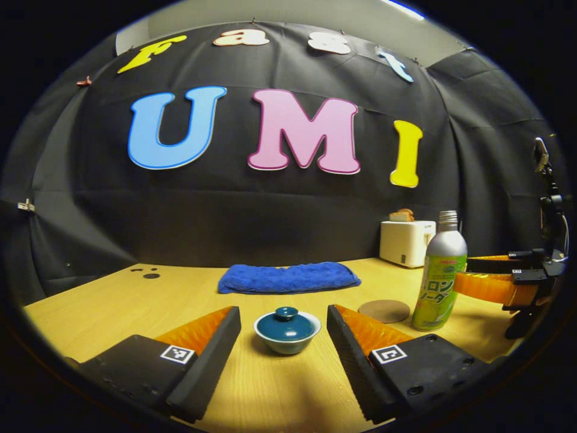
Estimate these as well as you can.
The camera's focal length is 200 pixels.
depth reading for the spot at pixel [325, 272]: 43.9 centimeters.
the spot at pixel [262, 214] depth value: 53.5 centimeters.
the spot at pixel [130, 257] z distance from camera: 48.2 centimeters.
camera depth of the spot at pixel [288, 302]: 32.7 centimeters.
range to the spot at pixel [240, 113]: 49.1 centimeters.
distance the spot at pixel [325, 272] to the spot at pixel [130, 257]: 63.6 centimeters.
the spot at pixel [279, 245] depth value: 55.6 centimeters.
